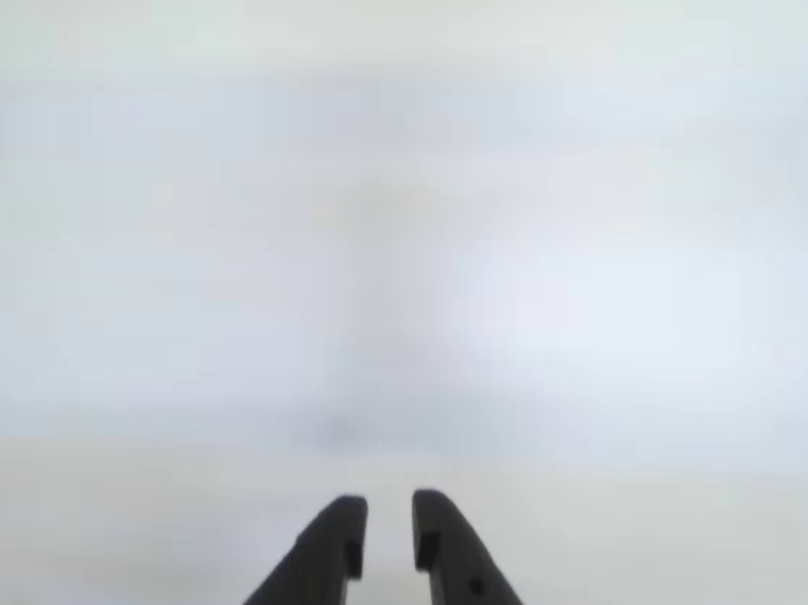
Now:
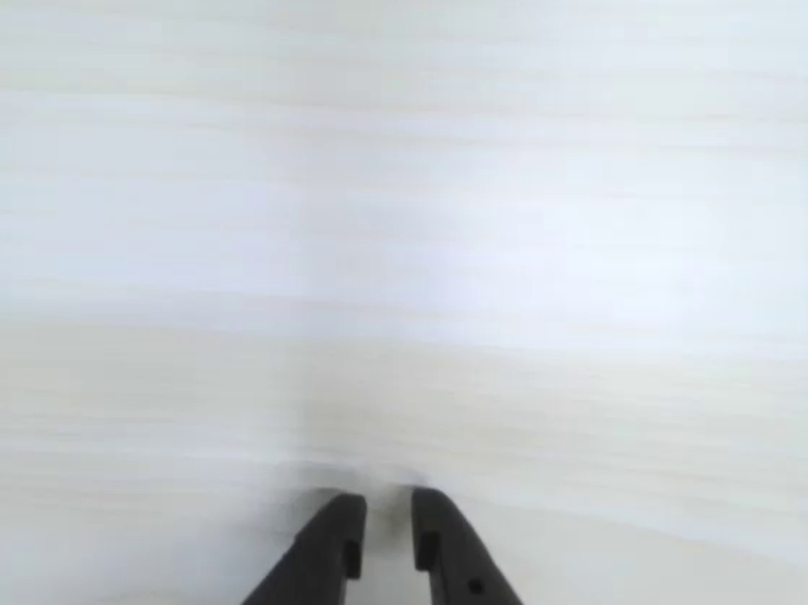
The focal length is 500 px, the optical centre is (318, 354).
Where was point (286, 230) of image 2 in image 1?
[318, 366]
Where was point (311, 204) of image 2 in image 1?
[337, 345]
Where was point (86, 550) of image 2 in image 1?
out of view
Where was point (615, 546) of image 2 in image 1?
out of view
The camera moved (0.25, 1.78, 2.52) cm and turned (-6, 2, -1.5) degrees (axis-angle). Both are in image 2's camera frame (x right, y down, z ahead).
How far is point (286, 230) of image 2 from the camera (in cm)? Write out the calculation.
In image 1: (318, 366)
Lens distortion: small
Corrected for the turn = (318, 366) rotated by (6, -2, 1.5) degrees = (301, 313)
Shift in y = 313 - 230 = 83 px
Pixels from centre = 313 - 354 = -41 px
Depth = (focal length * move down - pixels from centre * move ahead) / shift = (500 * 1.78 - (-41) * 2.52) / 83 = (890 - (-103.32)) / 83 = 993.32 / 83 = 12.0 cm
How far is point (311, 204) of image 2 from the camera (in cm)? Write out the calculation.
In image 1: (337, 345)
Lens distortion: small
Corrected for the turn = (337, 345) rotated by (6, -2, 1.5) degrees = (321, 293)
Shift in y = 293 - 204 = 89 px
Pixels from centre = 293 - 354 = -61 px
Depth = (focal length * move down - pixels from centre * move ahead) / shift = (500 * 1.78 - (-61) * 2.52) / 89 = (890 - (-153.72)) / 89 = 1043.72 / 89 = 11.7 cm
